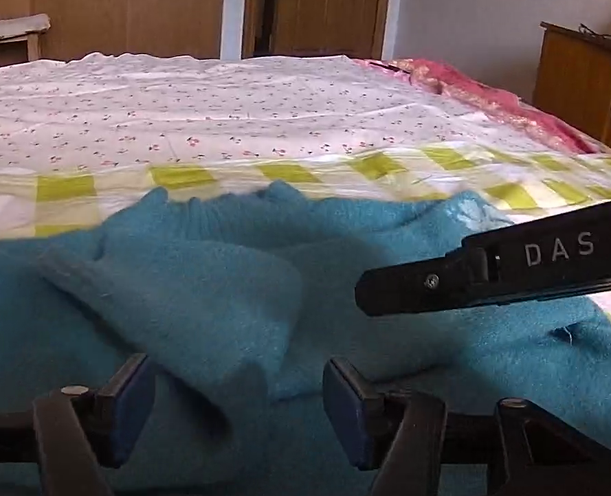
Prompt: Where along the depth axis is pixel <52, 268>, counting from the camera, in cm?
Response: about 24.7 cm

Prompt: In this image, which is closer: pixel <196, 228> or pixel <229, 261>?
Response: pixel <229, 261>

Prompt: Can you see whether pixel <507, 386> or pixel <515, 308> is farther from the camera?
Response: pixel <515, 308>

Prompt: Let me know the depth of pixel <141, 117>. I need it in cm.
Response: about 63.6 cm

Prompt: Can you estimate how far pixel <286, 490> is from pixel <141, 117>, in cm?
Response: about 56.4 cm

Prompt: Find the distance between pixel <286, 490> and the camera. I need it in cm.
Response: about 18.5 cm

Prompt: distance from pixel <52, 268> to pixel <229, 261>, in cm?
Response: about 10.1 cm

